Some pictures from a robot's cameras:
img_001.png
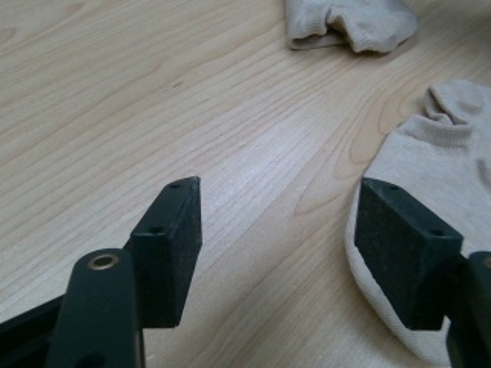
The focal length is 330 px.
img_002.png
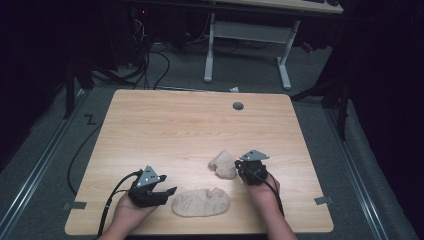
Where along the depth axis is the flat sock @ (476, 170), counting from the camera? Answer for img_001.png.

6.7 in

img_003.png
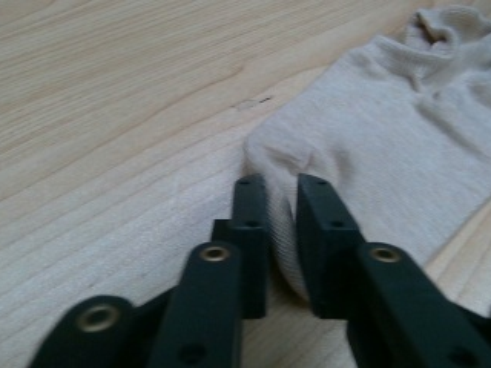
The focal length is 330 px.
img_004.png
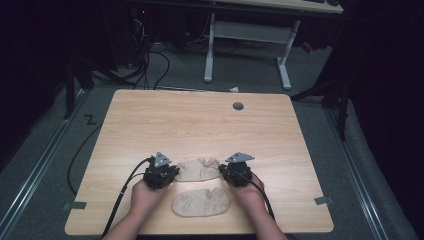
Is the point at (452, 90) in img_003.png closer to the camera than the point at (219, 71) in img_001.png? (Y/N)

Y

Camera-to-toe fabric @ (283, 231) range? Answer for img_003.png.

3.7 in

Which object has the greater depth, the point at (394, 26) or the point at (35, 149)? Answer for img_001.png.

The point at (394, 26)

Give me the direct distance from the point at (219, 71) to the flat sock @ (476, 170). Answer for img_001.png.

6.1 in

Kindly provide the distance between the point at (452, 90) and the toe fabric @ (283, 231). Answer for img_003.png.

4.4 in

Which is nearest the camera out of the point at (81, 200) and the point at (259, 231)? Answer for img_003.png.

The point at (259, 231)

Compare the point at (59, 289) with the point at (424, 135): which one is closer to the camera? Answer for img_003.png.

The point at (59, 289)

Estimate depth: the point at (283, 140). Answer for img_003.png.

4.5 in

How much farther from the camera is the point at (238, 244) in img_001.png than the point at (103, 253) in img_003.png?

1.7 in

